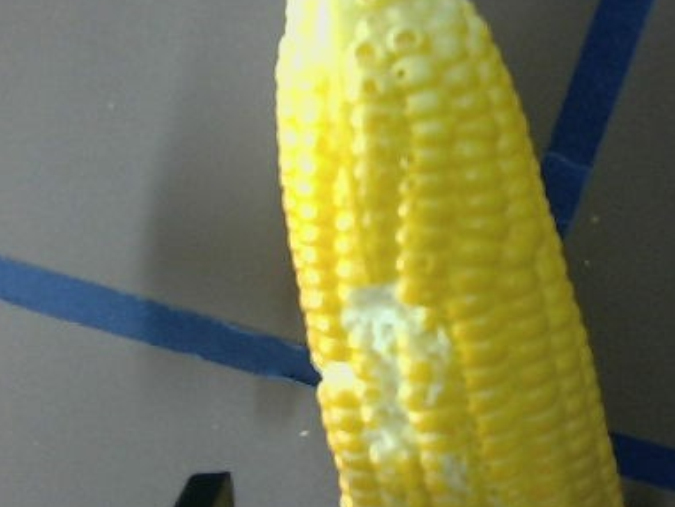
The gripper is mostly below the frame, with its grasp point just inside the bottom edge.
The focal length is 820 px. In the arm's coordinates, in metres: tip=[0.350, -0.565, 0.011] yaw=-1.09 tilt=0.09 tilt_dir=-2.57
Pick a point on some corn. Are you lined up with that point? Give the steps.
Corn: at (434, 348)
Going straight down, the gripper lands at: (477, 487)
Offset right in the image: about -0.008 m
Offset up in the image: about 0.038 m
Image right, in the arm's axes = (cos(yaw), sin(yaw)) = (cos(-1.09), sin(-1.09)) = (0.462, -0.887)
Image up, in the arm's axes = (-sin(yaw), cos(yaw)) = (0.887, 0.462)
Move = offset right * image right + offset up * image up = -0.008 * (0.462, -0.887) + 0.038 * (0.887, 0.462) = (0.030, 0.025) m
Target = tip + move = (0.350, -0.565) + (0.030, 0.025) = (0.380, -0.540) m
Length of the move = sqrt(0.030^2 + 0.025^2) = 0.039 m
Lined up (within 0.02 m)? 0.039 >= 0.02, so no
